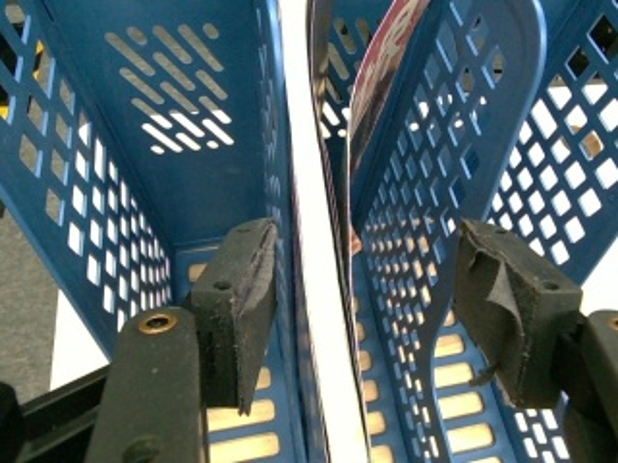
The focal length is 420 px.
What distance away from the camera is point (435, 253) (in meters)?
0.223

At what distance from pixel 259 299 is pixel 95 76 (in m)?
0.178

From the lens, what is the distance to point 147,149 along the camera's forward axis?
257 millimetres

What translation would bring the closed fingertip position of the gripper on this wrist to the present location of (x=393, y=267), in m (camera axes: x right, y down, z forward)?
(0.044, 0.018, 0.183)

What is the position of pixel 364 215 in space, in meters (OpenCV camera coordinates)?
(0.046, -0.014, 0.348)

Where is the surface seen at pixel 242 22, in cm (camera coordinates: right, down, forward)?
(-3.0, -9.7, 19.5)

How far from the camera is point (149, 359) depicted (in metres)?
0.062

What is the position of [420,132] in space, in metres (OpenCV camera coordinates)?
(0.062, -0.055, 0.228)

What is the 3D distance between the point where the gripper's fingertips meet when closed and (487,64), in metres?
0.100

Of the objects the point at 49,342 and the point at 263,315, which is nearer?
the point at 263,315

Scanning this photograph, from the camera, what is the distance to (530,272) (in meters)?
0.077

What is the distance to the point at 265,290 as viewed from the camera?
8.4 cm

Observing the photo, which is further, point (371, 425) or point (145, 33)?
point (371, 425)

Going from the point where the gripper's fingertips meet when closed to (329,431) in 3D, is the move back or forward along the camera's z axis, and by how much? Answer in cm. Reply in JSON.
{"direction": "back", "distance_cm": 3.9}

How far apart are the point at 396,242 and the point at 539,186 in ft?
0.317

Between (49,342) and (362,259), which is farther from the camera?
(49,342)

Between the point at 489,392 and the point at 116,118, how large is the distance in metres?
0.333

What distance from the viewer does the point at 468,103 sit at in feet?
0.568

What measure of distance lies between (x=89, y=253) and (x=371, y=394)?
0.778 ft

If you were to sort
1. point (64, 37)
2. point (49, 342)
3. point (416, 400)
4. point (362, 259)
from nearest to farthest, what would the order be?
point (64, 37) → point (416, 400) → point (362, 259) → point (49, 342)

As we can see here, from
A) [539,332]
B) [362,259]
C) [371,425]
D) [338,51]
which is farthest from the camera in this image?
[362,259]

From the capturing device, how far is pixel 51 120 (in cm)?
16.3

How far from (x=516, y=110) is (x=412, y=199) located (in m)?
0.110

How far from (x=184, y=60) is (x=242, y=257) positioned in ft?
0.521

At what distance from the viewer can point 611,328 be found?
0.065m

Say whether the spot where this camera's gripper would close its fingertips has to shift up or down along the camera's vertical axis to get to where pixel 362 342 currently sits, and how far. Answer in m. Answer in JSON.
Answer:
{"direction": "down", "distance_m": 0.085}

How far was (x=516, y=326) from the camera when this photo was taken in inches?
3.05
